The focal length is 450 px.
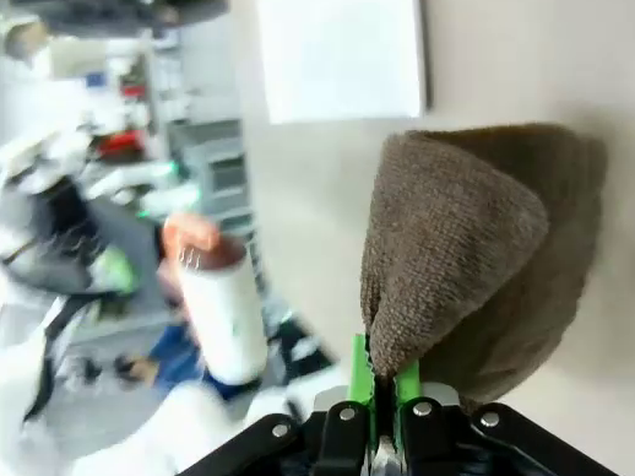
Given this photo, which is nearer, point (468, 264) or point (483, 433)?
point (483, 433)

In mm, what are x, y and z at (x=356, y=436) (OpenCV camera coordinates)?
(9, 42, 89)

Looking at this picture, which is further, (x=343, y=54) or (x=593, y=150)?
(x=343, y=54)

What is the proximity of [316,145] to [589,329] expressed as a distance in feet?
1.152

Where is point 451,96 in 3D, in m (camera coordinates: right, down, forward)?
(0.093, -0.096, 0.287)

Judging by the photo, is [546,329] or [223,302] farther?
[223,302]

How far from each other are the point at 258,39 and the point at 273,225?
0.944 ft

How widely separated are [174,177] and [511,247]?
2.260 meters

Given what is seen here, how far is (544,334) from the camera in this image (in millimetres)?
193

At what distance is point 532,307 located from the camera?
183mm

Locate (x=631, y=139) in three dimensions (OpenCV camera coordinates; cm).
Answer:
(15.4, -4.7, 17.7)

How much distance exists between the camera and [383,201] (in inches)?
5.30

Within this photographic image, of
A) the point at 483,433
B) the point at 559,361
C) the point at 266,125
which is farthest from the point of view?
the point at 266,125

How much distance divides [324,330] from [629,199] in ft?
1.563

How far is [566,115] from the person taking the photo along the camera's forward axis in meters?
0.210

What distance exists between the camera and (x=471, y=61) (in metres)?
0.261

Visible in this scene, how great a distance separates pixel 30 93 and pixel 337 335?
5087 millimetres

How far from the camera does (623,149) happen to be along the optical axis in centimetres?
18.3

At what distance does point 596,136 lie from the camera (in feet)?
0.643

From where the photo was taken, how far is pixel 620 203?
191 mm

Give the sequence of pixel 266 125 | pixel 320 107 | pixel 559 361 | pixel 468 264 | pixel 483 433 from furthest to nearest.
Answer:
pixel 266 125
pixel 320 107
pixel 559 361
pixel 468 264
pixel 483 433

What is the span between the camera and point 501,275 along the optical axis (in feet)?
0.386

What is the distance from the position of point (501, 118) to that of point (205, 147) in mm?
1932
